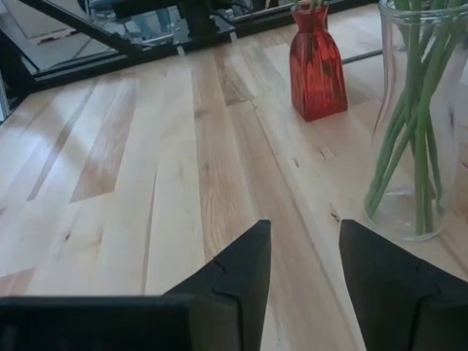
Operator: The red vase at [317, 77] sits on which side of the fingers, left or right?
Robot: The answer is right.
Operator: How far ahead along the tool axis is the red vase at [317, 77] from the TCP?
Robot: 0.253 m along the approach axis.
